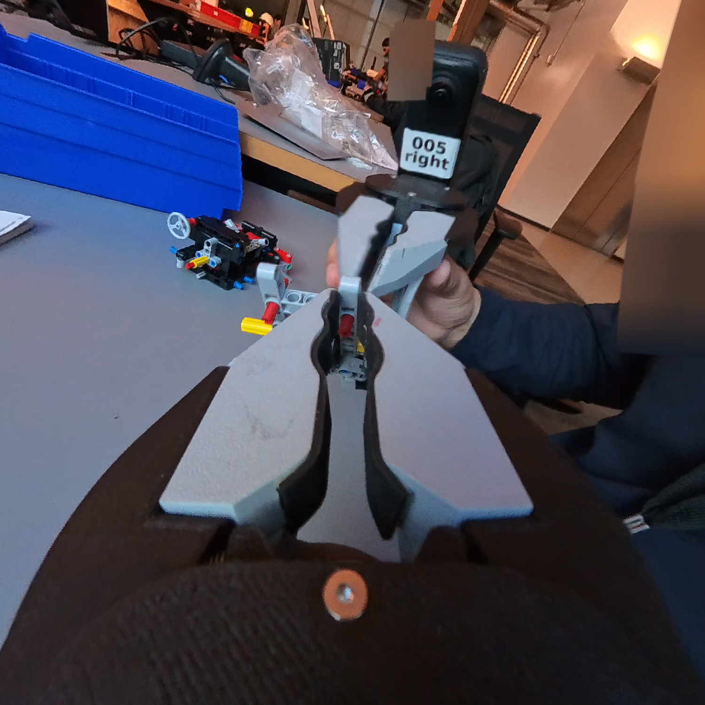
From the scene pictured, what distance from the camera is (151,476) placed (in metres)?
0.070

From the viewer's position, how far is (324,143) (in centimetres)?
69.4

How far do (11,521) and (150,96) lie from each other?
21.86 inches

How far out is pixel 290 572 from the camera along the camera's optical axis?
0.177ft

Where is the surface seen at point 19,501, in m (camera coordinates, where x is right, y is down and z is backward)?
(-0.149, 0.065, -0.171)

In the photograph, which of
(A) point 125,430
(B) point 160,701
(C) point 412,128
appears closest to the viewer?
(B) point 160,701

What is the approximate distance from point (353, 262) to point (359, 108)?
26.49 inches

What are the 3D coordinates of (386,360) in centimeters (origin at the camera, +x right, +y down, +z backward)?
(0.9, 0.2, -9.7)

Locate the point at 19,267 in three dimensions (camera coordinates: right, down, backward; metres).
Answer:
(-0.251, -0.065, -0.278)

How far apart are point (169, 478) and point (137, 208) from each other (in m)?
0.439

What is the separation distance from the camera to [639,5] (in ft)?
13.262

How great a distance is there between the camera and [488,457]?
0.074 meters

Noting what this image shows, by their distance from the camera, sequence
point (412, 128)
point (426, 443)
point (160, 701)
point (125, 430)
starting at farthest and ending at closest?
point (412, 128) → point (125, 430) → point (426, 443) → point (160, 701)

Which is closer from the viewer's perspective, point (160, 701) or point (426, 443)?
point (160, 701)

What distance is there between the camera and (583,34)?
184.49 inches

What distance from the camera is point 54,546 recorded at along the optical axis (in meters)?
0.060

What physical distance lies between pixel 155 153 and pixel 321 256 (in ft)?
0.702

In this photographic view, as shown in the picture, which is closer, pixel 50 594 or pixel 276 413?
pixel 50 594

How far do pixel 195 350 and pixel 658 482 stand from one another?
31.2 cm

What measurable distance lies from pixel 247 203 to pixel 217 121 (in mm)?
130

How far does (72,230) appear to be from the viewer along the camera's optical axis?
0.335 metres

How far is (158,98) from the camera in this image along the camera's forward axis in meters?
0.501

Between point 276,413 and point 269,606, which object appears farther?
point 276,413
